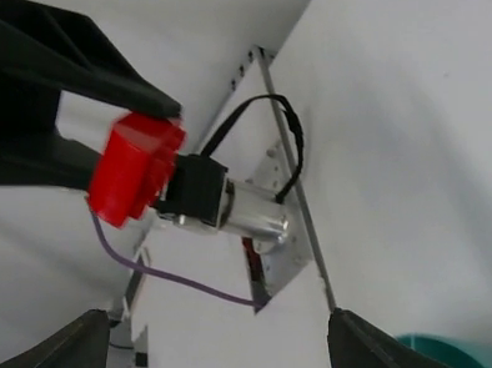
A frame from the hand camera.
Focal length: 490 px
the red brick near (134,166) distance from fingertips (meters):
0.062
